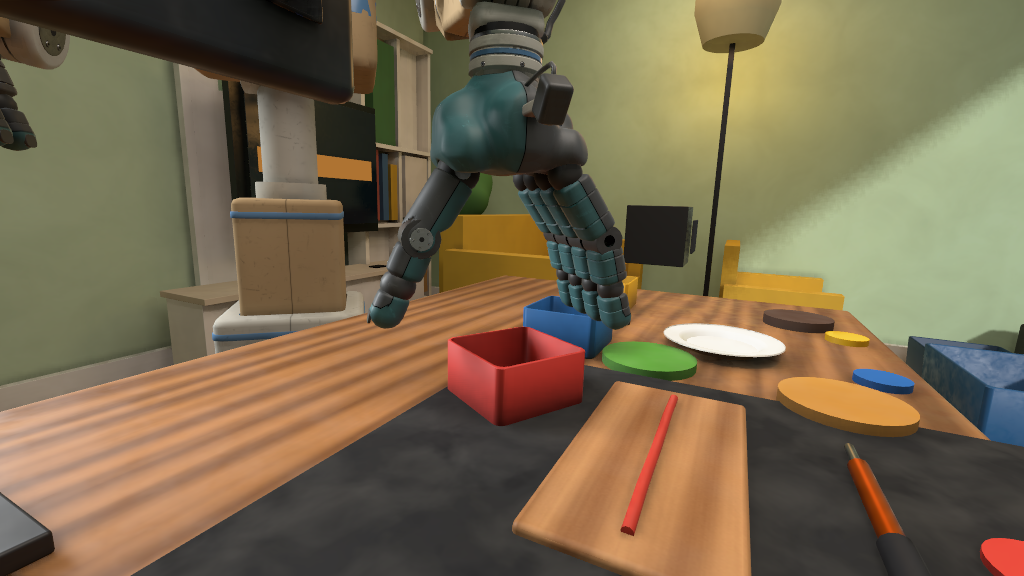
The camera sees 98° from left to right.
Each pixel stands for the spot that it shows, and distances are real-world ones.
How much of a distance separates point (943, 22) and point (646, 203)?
184.2cm

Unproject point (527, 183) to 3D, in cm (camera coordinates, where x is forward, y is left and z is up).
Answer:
(39.8, -1.4, 9.3)

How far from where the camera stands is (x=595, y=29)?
3.321 metres

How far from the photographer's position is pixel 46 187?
6.314 ft

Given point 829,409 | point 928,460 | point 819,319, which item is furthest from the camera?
point 819,319

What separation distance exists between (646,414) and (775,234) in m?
3.163

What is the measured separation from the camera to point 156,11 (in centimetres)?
25.2

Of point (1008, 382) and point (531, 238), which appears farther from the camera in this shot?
point (531, 238)

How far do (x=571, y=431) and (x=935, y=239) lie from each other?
11.139ft

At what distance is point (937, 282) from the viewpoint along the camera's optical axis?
2.668m

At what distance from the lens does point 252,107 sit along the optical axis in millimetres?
2317

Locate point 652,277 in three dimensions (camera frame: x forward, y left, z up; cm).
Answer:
(340.5, -106.9, 8.0)

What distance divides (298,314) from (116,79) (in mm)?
2177

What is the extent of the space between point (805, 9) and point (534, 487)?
11.720ft

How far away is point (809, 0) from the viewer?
2739mm

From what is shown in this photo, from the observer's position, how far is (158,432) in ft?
1.060

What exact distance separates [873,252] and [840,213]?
0.307 metres

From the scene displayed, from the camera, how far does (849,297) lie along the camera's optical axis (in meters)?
2.872

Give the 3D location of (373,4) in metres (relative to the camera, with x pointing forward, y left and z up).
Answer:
(0.804, 0.249, 0.509)

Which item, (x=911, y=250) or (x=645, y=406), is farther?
(x=911, y=250)

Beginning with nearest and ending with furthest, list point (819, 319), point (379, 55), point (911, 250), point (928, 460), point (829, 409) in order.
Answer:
point (928, 460), point (829, 409), point (819, 319), point (911, 250), point (379, 55)

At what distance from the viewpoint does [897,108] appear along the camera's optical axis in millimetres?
2632
